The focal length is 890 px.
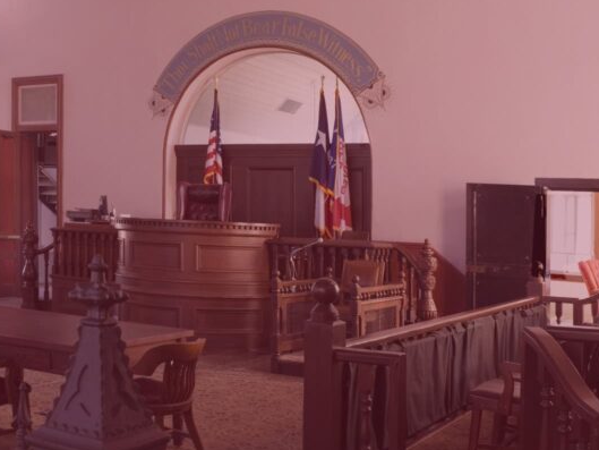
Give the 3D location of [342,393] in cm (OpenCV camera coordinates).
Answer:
(18, 70, 366)

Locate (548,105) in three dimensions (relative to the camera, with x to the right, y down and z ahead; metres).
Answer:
(2.57, -1.22, 9.31)

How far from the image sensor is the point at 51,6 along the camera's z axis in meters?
12.8

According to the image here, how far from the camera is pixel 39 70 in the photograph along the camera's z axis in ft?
42.1

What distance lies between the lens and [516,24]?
948cm

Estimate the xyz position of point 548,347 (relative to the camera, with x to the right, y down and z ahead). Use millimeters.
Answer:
(874, 430, 3141)

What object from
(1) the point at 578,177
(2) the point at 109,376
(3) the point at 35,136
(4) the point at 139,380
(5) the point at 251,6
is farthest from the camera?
(3) the point at 35,136

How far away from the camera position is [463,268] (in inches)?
382

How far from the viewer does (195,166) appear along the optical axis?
39.5 feet

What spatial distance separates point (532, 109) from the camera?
9.40 m

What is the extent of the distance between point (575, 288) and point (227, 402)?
25.8 feet

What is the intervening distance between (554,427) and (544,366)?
22 cm

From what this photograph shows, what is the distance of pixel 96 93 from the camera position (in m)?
12.3

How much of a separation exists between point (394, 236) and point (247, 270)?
7.34 ft

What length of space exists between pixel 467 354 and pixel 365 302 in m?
2.00

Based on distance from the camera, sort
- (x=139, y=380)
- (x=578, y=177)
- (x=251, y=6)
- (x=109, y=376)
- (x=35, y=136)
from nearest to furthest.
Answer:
(x=109, y=376)
(x=139, y=380)
(x=578, y=177)
(x=251, y=6)
(x=35, y=136)

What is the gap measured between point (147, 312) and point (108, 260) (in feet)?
4.94

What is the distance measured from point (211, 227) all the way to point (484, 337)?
347cm

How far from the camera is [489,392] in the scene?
14.5 ft

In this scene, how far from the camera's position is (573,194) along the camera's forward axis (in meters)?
13.7

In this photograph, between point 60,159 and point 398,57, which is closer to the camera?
point 398,57

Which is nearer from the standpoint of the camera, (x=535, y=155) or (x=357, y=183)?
(x=535, y=155)

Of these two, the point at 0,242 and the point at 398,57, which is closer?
the point at 398,57
